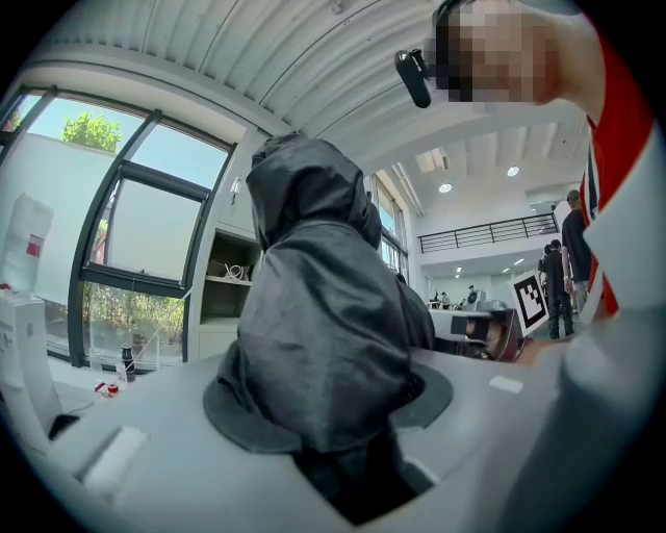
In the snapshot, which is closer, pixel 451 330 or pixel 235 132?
pixel 451 330

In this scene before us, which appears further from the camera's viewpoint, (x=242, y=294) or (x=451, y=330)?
(x=242, y=294)

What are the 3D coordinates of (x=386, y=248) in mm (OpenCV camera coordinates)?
(1525, -468, 4276)

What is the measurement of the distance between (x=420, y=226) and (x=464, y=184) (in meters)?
2.516

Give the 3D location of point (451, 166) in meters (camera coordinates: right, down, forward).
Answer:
(4.016, -3.353, 4.049)

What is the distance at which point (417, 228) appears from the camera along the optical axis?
613.8cm

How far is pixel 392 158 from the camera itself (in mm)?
1697

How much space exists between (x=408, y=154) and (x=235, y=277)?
2196 mm

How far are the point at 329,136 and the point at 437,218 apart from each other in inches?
229.35

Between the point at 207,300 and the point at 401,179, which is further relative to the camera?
the point at 401,179

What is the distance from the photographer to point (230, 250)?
0.928 meters

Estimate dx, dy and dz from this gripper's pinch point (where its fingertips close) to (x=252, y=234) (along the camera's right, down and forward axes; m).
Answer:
(-0.408, -0.204, 0.619)

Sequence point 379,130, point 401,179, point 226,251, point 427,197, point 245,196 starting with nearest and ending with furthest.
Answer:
point 245,196, point 226,251, point 379,130, point 401,179, point 427,197

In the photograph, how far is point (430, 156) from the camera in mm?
3868

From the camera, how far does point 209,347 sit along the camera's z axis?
518 millimetres

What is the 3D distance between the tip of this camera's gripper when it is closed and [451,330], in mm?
122

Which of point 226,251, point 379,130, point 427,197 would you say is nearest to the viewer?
point 226,251

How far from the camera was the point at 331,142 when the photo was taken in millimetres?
1693

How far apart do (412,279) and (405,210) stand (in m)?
2.703

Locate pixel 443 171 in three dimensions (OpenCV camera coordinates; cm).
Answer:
(390.3, -328.8, 434.8)

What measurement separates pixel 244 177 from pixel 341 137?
1547mm

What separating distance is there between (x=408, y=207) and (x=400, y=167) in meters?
1.849

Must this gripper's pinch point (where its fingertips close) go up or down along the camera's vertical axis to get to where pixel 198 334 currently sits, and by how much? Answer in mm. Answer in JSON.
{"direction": "down", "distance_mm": 230}

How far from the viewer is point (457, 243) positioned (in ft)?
16.370

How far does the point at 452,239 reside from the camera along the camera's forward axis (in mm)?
5147

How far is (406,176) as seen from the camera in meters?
4.502

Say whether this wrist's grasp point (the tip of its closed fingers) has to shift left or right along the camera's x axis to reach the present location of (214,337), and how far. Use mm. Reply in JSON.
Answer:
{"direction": "left", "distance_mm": 508}
